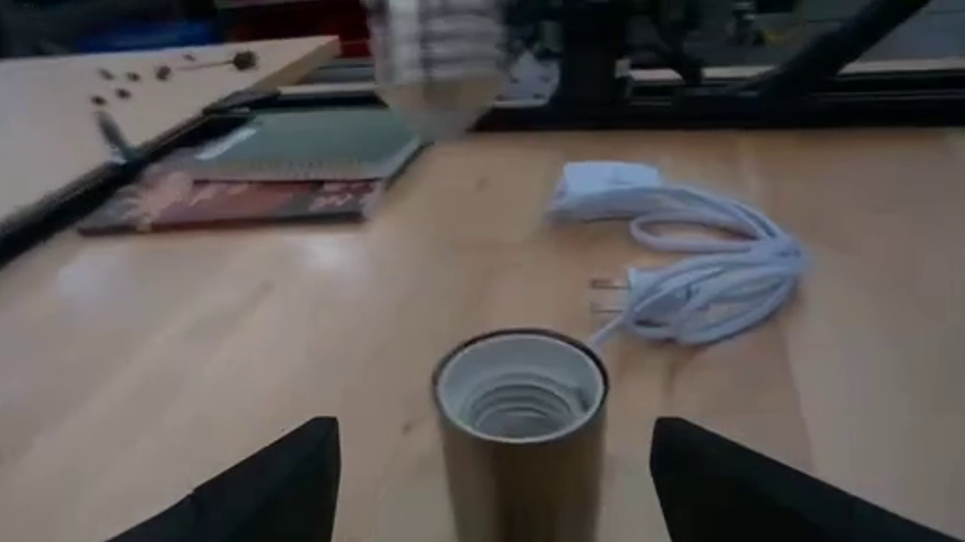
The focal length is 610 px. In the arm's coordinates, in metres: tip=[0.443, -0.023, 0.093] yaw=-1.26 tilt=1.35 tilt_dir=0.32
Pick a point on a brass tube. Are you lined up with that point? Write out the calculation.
Brass tube: pixel (523, 456)
Where the gripper would land if lowered straight down: below the image
Offset right in the image ≈ 0.007 m
Offset up in the image ≈ 0.020 m
Image right, in the arm's axes = (cos(yaw), sin(yaw)) = (cos(-1.26), sin(-1.26)) = (0.306, -0.952)
Image up, in the arm's axes = (-sin(yaw), cos(yaw)) = (0.952, 0.306)
Move = offset right × image right + offset up × image up = 0.007 × (0.306, -0.952) + 0.020 × (0.952, 0.306) = (0.021, -0.001) m
Target = tip + move = (0.443, -0.023) + (0.021, -0.001) = (0.464, -0.024) m
Length of the move = √(0.021² + (-0.001)²) = 0.021 m
Lined up (within 0.02 m)? 0.021 ≥ 0.02, so no
